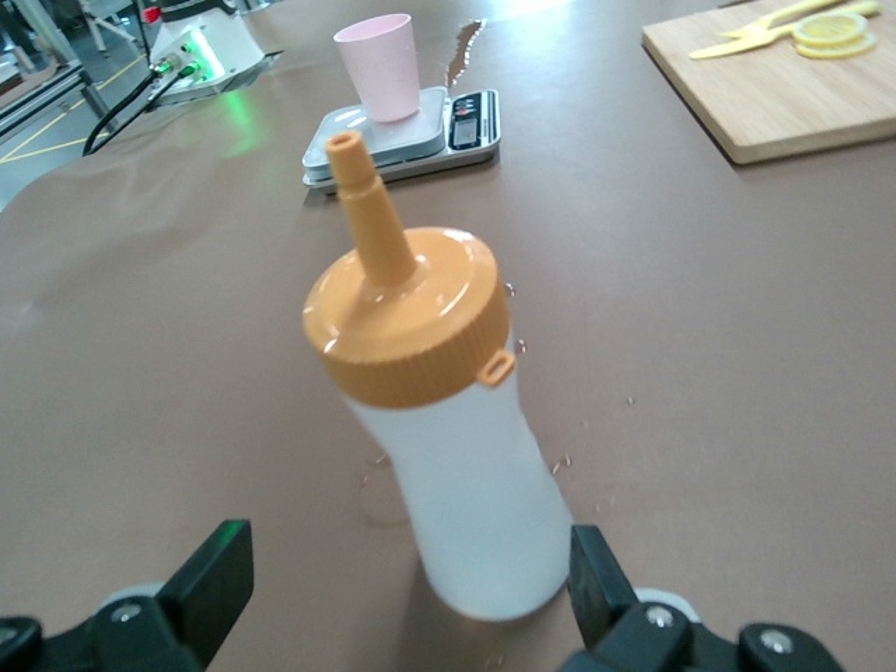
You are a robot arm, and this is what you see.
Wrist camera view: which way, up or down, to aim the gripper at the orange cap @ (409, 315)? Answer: Up.
